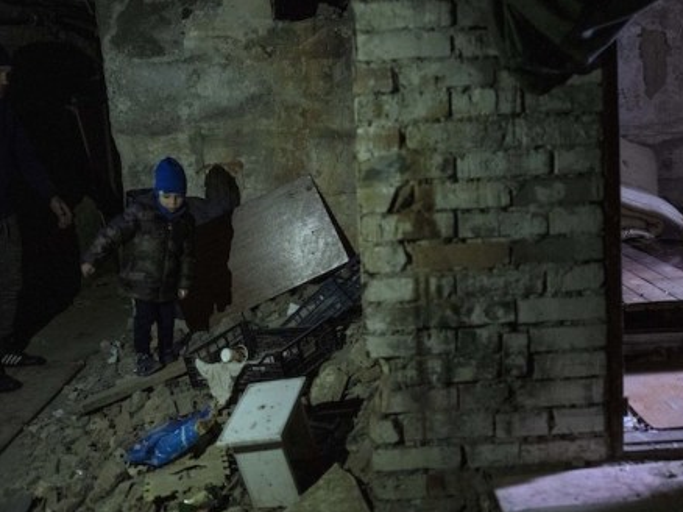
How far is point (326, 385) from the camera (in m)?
3.895
